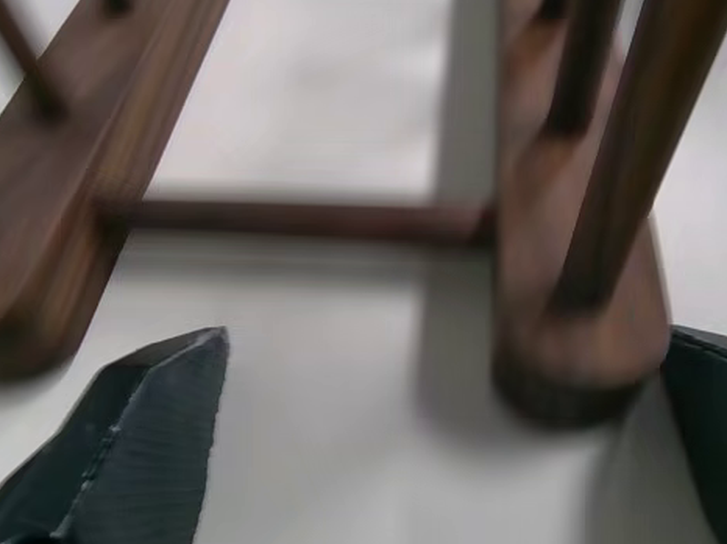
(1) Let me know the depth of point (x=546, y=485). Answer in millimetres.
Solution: 89 millimetres
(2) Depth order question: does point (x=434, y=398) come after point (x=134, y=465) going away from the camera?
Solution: Yes
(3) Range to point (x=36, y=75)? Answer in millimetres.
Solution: 118 millimetres
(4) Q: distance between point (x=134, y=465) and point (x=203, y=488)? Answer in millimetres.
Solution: 24 millimetres
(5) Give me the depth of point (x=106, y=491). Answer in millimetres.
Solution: 62 millimetres
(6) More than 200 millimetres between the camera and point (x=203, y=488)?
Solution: No
